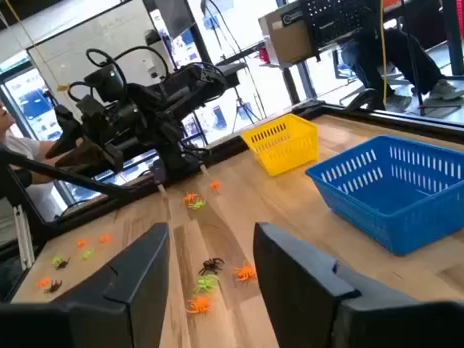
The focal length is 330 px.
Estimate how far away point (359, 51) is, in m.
2.467
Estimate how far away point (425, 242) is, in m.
0.300
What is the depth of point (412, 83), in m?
2.565
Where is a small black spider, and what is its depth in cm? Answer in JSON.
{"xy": [213, 264], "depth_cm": 42.0}
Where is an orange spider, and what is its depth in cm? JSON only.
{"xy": [200, 303], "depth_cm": 36.5}
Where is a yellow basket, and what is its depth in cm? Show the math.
Position in the image: (289, 146)
Opposite edges: (255, 156), (316, 130)
Size in the image = √((316 - 255)² + (156 - 130)²) = 66 px
True size ≈ 10.8 cm
Distance from the camera = focal length · true size / size in the image = 330 · 10.8 / 66 = 54.0 cm
